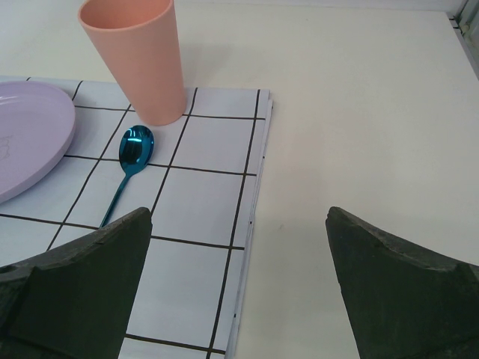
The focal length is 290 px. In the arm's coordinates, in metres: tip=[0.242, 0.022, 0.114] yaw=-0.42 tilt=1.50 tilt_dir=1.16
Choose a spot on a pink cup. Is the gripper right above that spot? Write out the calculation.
Pink cup: at (133, 34)
Where the gripper would land: (248, 279)
Gap right in the image: about -0.090 m
Gap up in the image: about 0.172 m
Image right, in the arm's axes = (cos(yaw), sin(yaw)) = (cos(-0.42), sin(-0.42)) = (0.913, -0.408)
Image up, in the arm's axes = (-sin(yaw), cos(yaw)) = (0.408, 0.913)
Move = gap right * image right + gap up * image up = -0.090 * (0.913, -0.408) + 0.172 * (0.408, 0.913) = (-0.012, 0.194) m
Goal = tip + move = (0.242, 0.022) + (-0.012, 0.194) = (0.230, 0.216) m
Length of the move = sqrt((-0.012)^2 + 0.194^2) = 0.194 m
Lined up (within 0.02 m)? 0.194 >= 0.02, so no
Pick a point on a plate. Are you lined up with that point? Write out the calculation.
Plate: at (37, 112)
Where the gripper would land: (248, 279)
Gap right in the image: about -0.266 m
Gap up in the image: about 0.212 m
Image right, in the arm's axes = (cos(yaw), sin(yaw)) = (cos(-0.42), sin(-0.42)) = (0.913, -0.408)
Image up, in the arm's axes = (-sin(yaw), cos(yaw)) = (0.408, 0.913)
Move = gap right * image right + gap up * image up = -0.266 * (0.913, -0.408) + 0.212 * (0.408, 0.913) = (-0.156, 0.302) m
Goal = tip + move = (0.242, 0.022) + (-0.156, 0.302) = (0.086, 0.324) m
Length of the move = sqrt((-0.156)^2 + 0.302^2) = 0.340 m
Lined up (within 0.02 m)? 0.340 >= 0.02, so no
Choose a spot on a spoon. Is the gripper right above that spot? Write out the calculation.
Spoon: at (137, 145)
Where the gripper would land: (248, 279)
Gap right in the image: about -0.113 m
Gap up in the image: about 0.133 m
Image right, in the arm's axes = (cos(yaw), sin(yaw)) = (cos(-0.42), sin(-0.42)) = (0.913, -0.408)
Image up, in the arm's axes = (-sin(yaw), cos(yaw)) = (0.408, 0.913)
Move = gap right * image right + gap up * image up = -0.113 * (0.913, -0.408) + 0.133 * (0.408, 0.913) = (-0.049, 0.168) m
Goal = tip + move = (0.242, 0.022) + (-0.049, 0.168) = (0.193, 0.190) m
Length of the move = sqrt((-0.049)^2 + 0.168^2) = 0.175 m
Lined up (within 0.02 m)? 0.175 >= 0.02, so no
